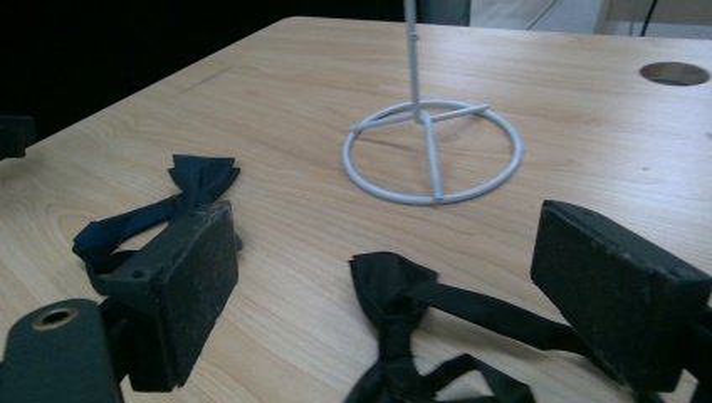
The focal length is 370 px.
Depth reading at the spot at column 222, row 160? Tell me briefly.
Somewhere near 29.9 cm.
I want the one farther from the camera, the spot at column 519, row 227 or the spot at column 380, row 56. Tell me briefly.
The spot at column 380, row 56, I'd say.
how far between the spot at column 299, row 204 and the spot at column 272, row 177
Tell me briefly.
Straight line: 4.4 cm.
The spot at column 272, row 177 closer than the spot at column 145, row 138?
Yes.
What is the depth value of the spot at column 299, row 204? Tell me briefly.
It's about 26.2 cm away.
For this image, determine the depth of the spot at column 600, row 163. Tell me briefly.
24.8 cm, roughly.
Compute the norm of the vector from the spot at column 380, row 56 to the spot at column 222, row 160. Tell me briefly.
Straight line: 24.5 cm.
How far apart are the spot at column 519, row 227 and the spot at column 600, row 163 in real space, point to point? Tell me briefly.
Close to 8.6 cm.
